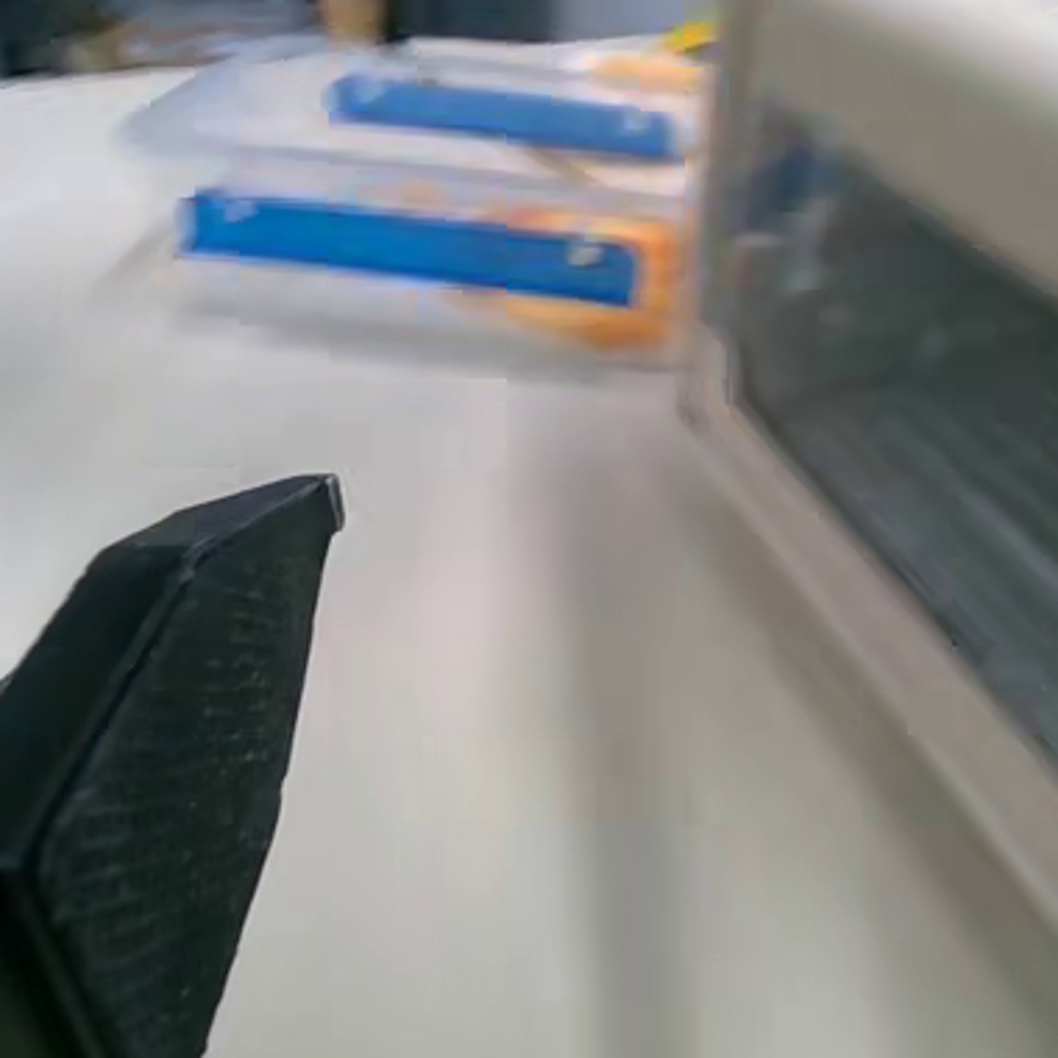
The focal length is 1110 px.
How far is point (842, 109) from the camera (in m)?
0.181
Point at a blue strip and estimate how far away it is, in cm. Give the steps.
Position in the image: (427, 249)
Opposite edges: (185, 220), (639, 275)
Size in pixels = sqrt((639 - 185)**2 + (275 - 220)**2) = 457 px
Real size ~ 14.9 cm
Depth = focal length * real size / size in pixels = 1110 * 14.9 / 457 = 36.2 cm
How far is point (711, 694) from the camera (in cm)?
25.7
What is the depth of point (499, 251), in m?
0.356
